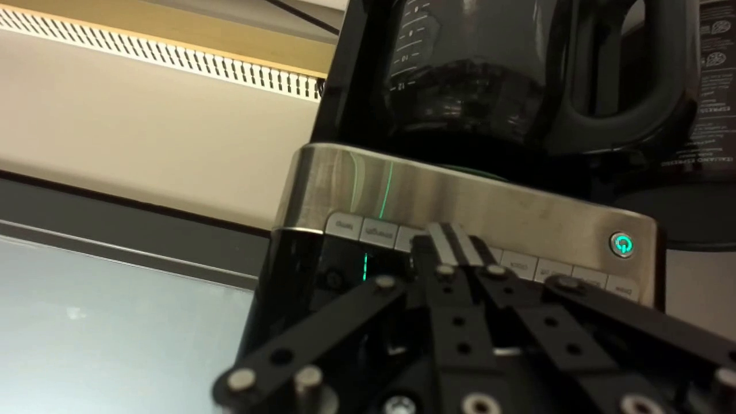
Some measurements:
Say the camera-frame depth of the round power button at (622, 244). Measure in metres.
0.200 m.
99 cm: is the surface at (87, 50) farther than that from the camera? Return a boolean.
False
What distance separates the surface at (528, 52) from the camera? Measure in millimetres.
250 mm.
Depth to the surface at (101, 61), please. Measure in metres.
0.585 m.
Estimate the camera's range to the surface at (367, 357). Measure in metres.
0.123 m.
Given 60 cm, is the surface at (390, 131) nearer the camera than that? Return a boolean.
True
